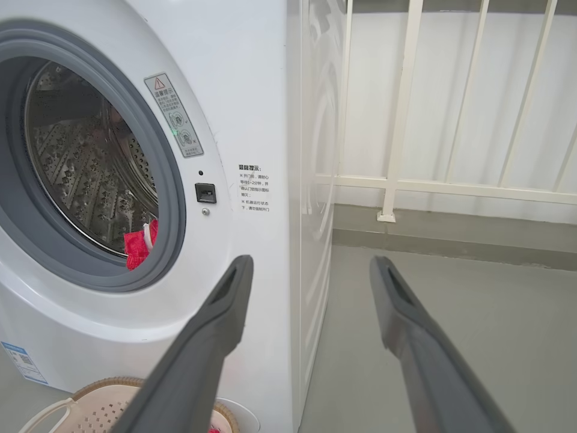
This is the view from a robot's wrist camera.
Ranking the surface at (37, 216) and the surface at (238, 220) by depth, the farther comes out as the surface at (37, 216).
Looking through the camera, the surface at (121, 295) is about 420 millimeters away.
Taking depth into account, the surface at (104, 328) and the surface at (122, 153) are 419 millimeters apart.
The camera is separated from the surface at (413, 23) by 806 millimeters.
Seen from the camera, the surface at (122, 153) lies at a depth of 698 millimeters.
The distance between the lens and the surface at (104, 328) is 447 millimeters.
